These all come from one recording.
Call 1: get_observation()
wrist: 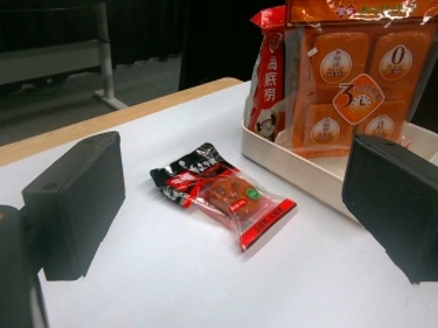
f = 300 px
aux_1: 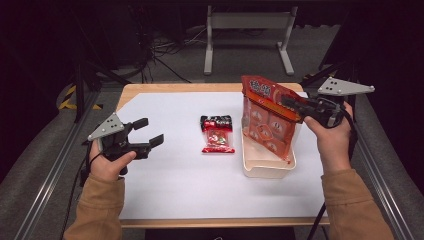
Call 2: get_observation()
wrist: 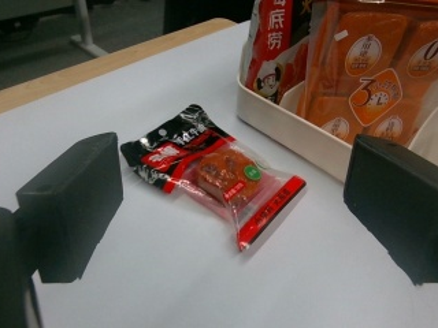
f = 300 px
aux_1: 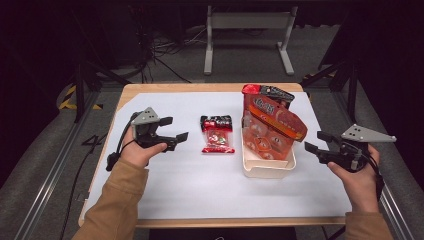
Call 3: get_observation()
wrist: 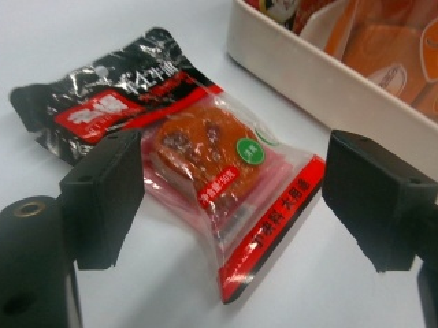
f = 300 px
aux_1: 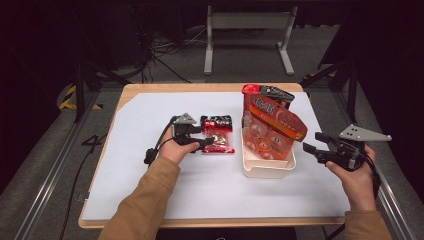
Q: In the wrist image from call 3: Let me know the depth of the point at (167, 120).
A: From the lens, the point at (167, 120) is about 6.5 inches away.
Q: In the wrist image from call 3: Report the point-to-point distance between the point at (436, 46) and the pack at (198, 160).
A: From the point at (436, 46) to the pack at (198, 160) it is 6.2 inches.
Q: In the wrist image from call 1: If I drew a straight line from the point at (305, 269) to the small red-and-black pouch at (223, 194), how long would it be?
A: The point at (305, 269) and the small red-and-black pouch at (223, 194) are 4.6 inches apart.
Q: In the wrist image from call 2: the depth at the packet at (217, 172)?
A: The packet at (217, 172) has a depth from the camera of 10.7 inches.
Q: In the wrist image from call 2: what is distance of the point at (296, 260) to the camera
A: The camera sees the point at (296, 260) at a depth of 9.7 inches.
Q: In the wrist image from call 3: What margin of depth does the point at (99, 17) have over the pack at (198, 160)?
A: Compared with the pack at (198, 160), the point at (99, 17) is farther from the lens by 3.4 inches.
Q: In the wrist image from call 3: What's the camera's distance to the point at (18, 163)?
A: The camera's distance to the point at (18, 163) comes out to 6.0 inches.
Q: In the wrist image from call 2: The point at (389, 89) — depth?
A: The scene depth at the point at (389, 89) is 11.5 inches.
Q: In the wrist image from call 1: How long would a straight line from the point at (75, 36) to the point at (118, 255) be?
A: A string stretched from the point at (75, 36) to the point at (118, 255) would measure 84.4 inches.
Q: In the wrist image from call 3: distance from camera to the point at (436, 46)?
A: The camera sees the point at (436, 46) at a depth of 7.0 inches.
